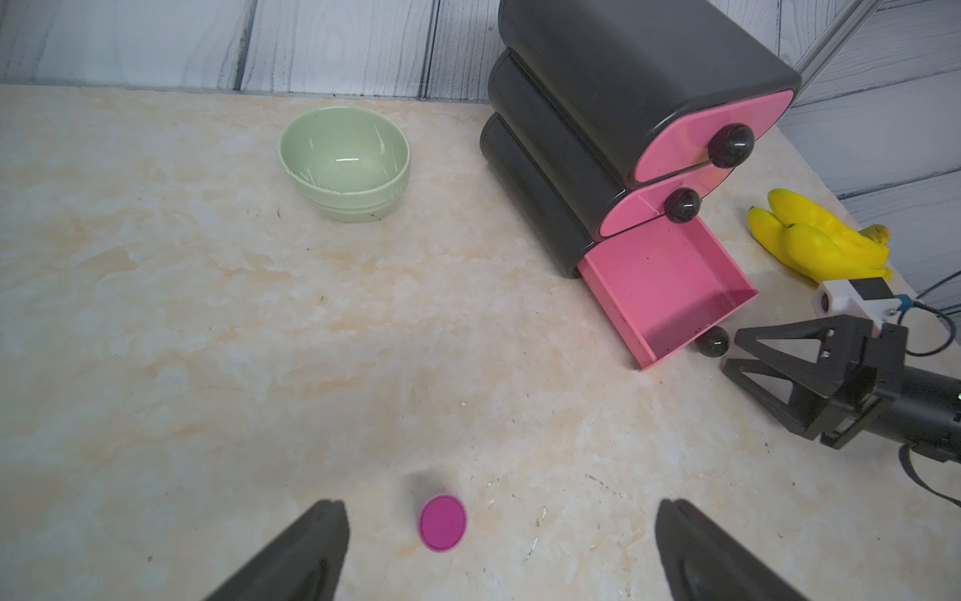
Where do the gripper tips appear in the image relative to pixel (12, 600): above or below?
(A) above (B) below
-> A
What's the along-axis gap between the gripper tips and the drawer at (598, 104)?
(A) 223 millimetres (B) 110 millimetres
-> A
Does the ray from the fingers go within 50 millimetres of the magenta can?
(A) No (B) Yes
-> A
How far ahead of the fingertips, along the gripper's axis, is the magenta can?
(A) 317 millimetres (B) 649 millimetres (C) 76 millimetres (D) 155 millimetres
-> C
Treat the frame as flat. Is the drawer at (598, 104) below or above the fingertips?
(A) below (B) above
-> B
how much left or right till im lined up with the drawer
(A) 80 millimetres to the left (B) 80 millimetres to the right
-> B
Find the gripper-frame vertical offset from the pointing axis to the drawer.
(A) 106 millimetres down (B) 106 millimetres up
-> B
